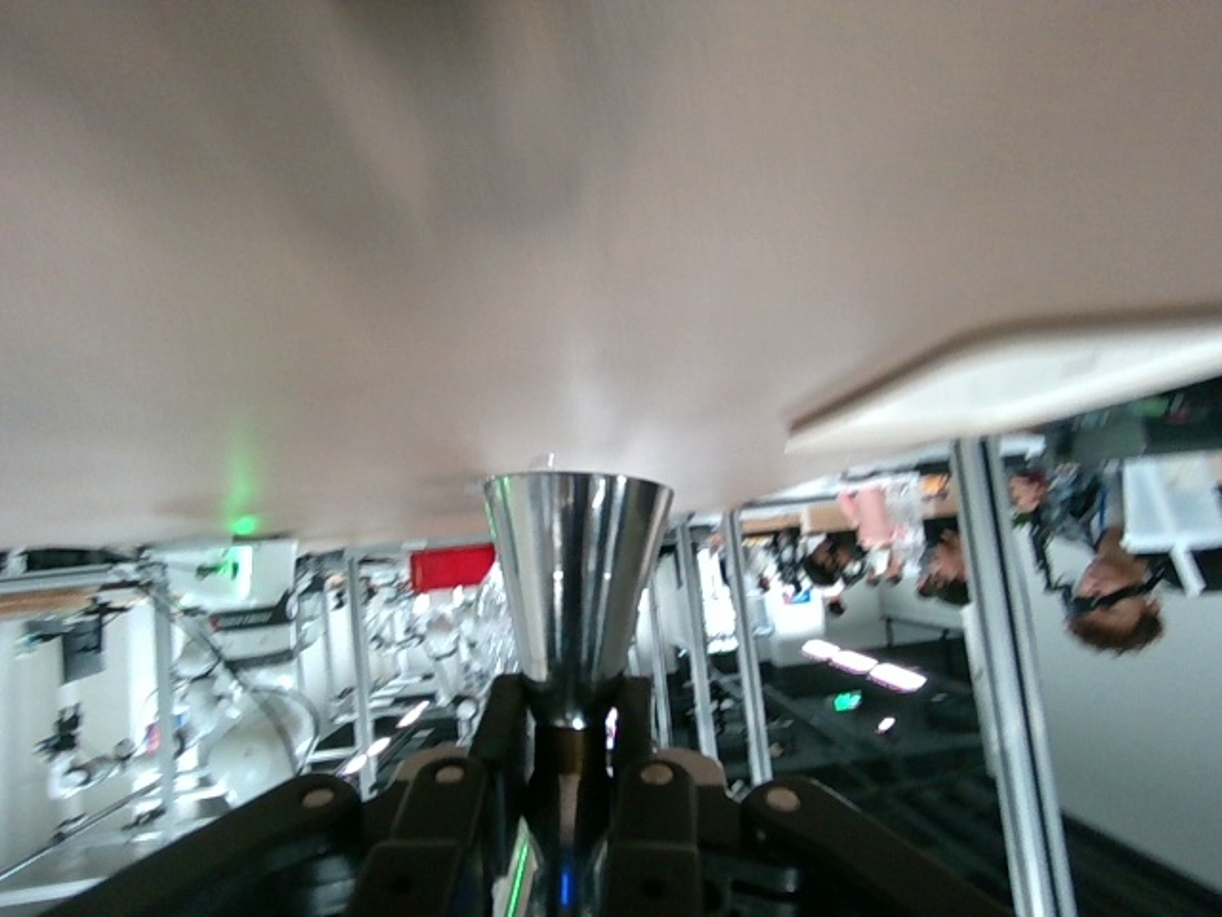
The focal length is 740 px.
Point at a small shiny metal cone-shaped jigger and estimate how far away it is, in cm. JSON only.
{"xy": [579, 535], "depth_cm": 13.5}
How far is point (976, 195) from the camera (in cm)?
20.8
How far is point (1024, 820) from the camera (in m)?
0.707
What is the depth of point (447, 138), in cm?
15.2
